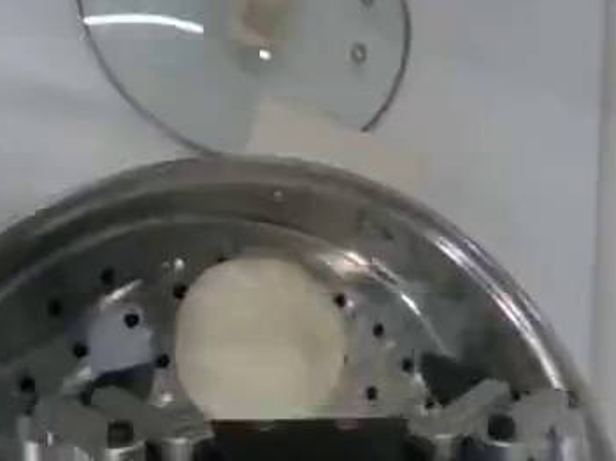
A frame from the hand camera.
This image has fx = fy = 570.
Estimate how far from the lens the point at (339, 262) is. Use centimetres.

27.6 centimeters.

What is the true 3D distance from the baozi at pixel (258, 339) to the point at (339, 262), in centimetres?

7.2 centimeters.

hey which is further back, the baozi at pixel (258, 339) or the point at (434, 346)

The point at (434, 346).

